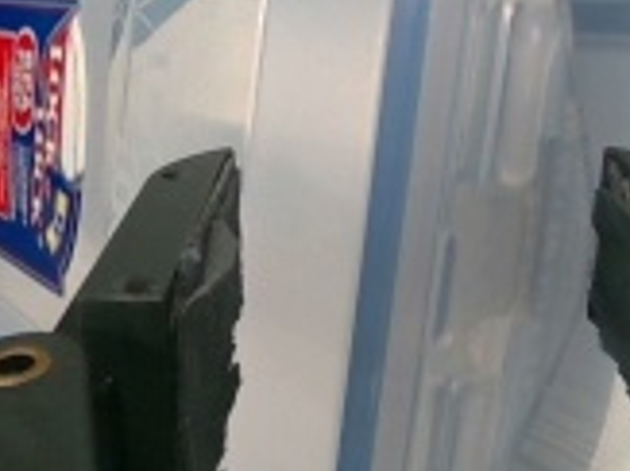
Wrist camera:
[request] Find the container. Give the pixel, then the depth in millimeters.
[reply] (303, 71), 101 millimetres
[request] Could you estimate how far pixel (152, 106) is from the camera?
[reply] 157 millimetres
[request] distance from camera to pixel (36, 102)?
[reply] 194 millimetres
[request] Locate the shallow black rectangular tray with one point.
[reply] no shallow black rectangular tray in view
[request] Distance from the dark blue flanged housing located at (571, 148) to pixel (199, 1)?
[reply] no dark blue flanged housing in this image
